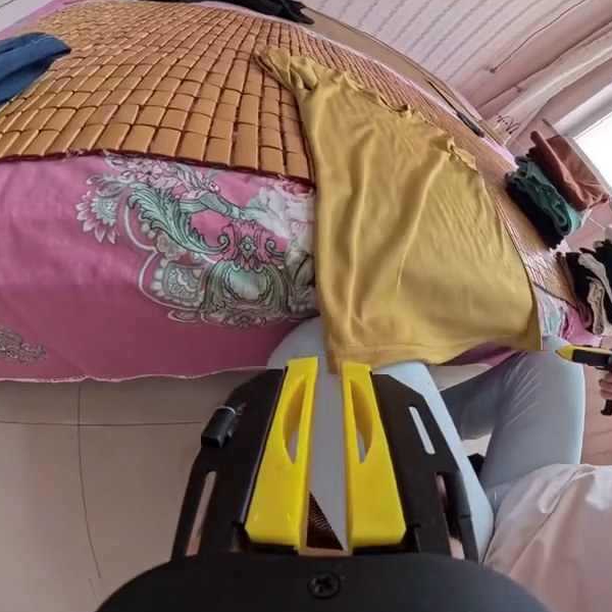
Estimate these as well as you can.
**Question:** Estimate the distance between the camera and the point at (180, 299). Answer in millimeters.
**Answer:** approximately 245 millimeters

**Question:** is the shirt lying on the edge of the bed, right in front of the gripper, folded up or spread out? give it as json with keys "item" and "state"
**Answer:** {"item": "shirt", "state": "spread out"}

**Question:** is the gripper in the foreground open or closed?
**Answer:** it's open, with a gap between the two jaws.

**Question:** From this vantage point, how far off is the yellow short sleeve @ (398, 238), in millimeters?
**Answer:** approximately 330 millimeters

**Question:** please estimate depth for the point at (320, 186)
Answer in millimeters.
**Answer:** approximately 298 millimeters

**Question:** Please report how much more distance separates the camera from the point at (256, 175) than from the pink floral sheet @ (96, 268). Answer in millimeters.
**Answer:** approximately 73 millimeters

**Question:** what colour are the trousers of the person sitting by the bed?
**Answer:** pale blue-grey

